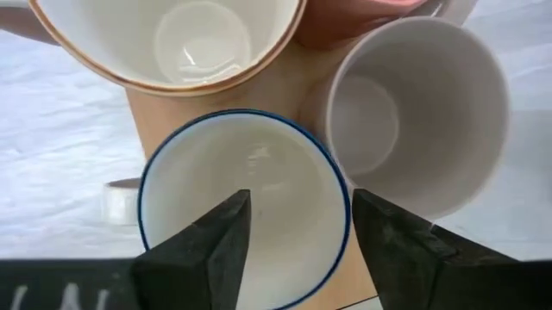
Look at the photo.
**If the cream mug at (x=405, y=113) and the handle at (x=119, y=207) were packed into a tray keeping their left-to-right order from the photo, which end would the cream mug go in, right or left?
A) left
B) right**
B) right

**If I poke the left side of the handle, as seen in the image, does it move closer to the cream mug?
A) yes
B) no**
A) yes

